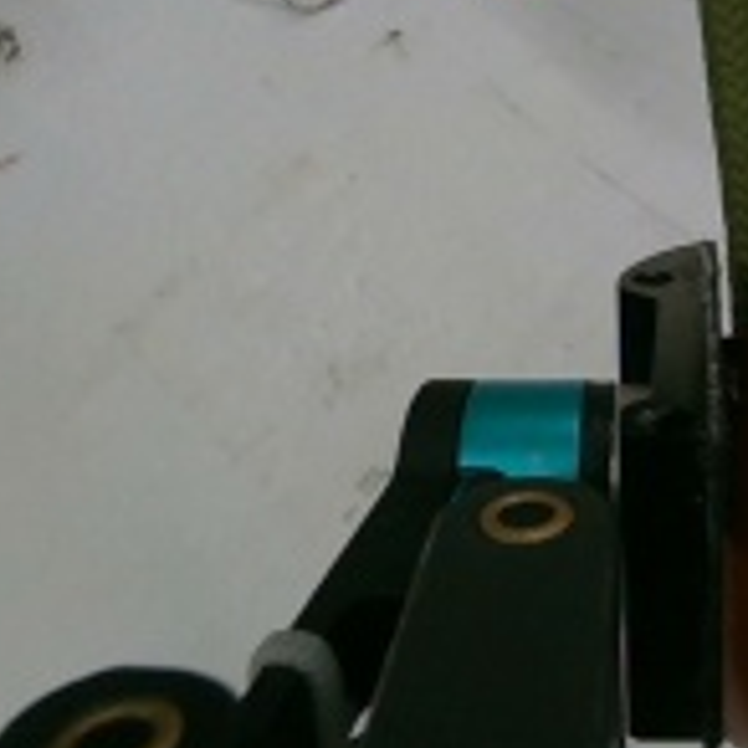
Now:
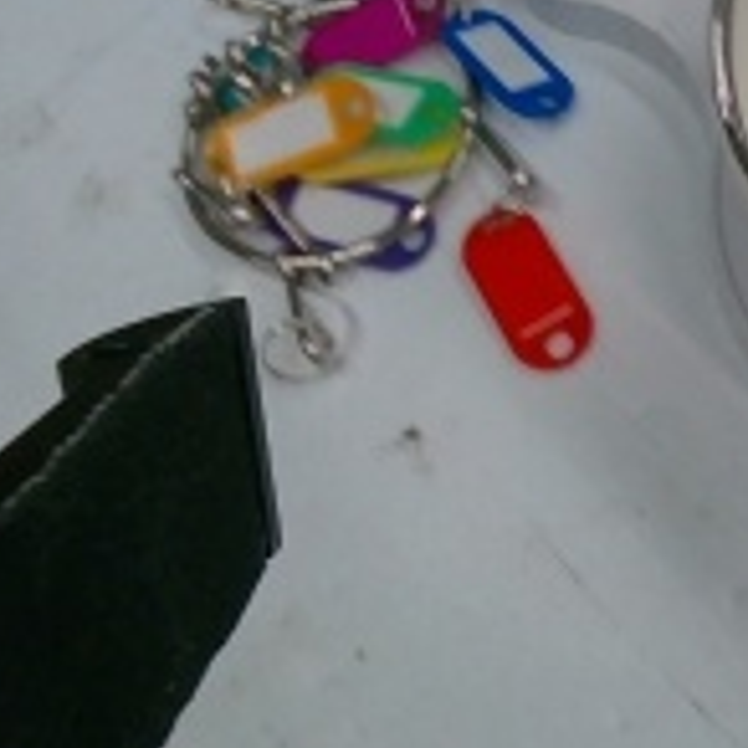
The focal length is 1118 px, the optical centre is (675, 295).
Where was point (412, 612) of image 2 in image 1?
[392, 145]
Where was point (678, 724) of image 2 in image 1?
[589, 189]
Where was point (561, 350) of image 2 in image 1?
out of view
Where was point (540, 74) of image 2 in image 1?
out of view
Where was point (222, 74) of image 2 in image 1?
out of view
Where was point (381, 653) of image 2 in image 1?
[369, 172]
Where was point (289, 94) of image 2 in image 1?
out of view
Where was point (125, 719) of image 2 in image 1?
on the gripper
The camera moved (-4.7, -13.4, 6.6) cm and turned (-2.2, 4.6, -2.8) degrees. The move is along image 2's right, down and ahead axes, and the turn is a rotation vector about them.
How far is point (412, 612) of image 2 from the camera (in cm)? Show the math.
In image 1: (392, 145)
Lens distortion: small
With the camera's turn undone = (392, 145) rotated by (2.2, -4.6, 2.8) degrees = (301, 81)
Disparity in y = 81 - 612 = -531 px
Pixels from centre = 81 - 295 = -214 px
Depth = (focal length × move down - pixels from centre × move ahead) / disparity = (1118 × (-13.4) - (-214) × 6.6) / (-531) = (-14981.2 - (-1412.4)) / (-531) = -13568.8 / (-531) = 25.6 cm
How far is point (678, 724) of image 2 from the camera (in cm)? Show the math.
In image 1: (589, 189)
Lens distortion: small
With the camera's turn undone = (589, 189) rotated by (2.2, -4.6, 2.8) degrees = (504, 138)
Disparity in y = 138 - 724 = -586 px
Pixels from centre = 138 - 295 = -157 px
Depth = (focal length × move down - pixels from centre × move ahead) / disparity = (1118 × (-13.4) - (-157) × 6.6) / (-586) = (-14981.2 - (-1036.2)) / (-586) = -13945 / (-586) = 23.8 cm
